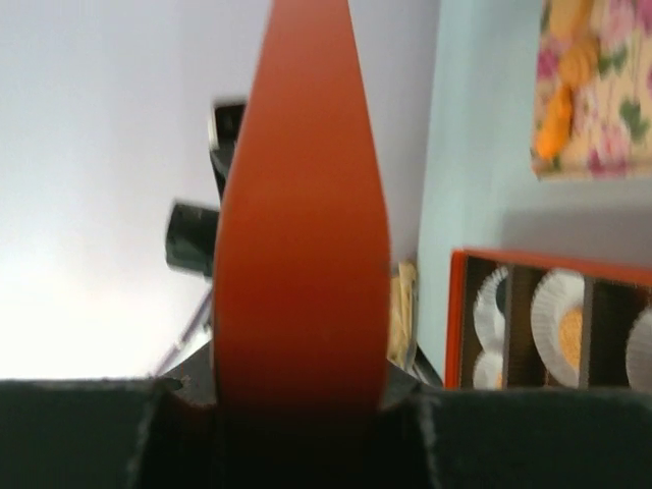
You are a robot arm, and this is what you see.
Input: Could you figure out which of the spot at pixel (500, 128) and the spot at pixel (236, 131) is farther away? Tell me briefly.
Output: Probably the spot at pixel (500, 128).
Input: Let me know the depth of the spot at pixel (142, 108). Tell me briefly.
Output: Depth: 76.7 centimetres.
Input: The spot at pixel (257, 143) is how far from the spot at pixel (184, 118)? Tell me briefly.
Output: roughly 78.6 centimetres
